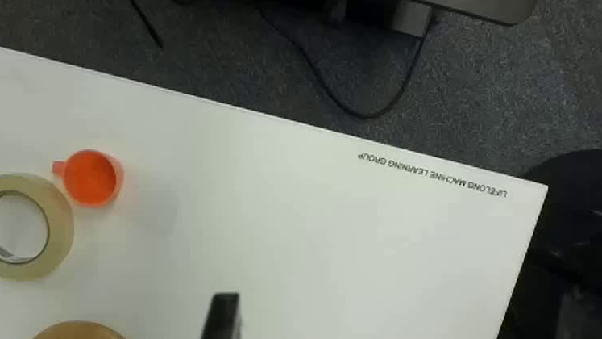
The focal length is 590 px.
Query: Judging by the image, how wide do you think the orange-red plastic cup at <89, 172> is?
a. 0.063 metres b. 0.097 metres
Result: a
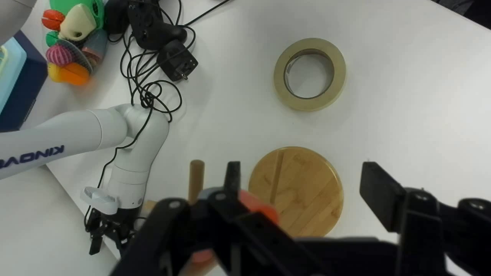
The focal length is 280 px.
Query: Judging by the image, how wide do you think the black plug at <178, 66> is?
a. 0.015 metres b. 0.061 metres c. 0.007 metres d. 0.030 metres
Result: b
